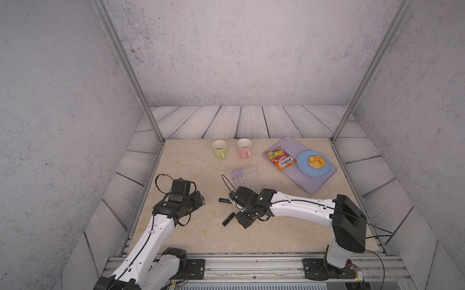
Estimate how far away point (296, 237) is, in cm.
83.4
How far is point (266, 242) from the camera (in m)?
0.821
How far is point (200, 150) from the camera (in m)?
1.171
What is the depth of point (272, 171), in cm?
106.7
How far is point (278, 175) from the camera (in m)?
1.046
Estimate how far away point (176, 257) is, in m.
0.638
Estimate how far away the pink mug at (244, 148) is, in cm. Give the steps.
Opposite edges: (244, 137), (244, 159)
Real size ≈ 12.8 cm
Size in the image = 159 - 137 = 22 px
Focal length ≈ 180 px
Distance from the camera = focal length × real size / size in the image = 180 × 12.8 / 22 = 104.7 cm
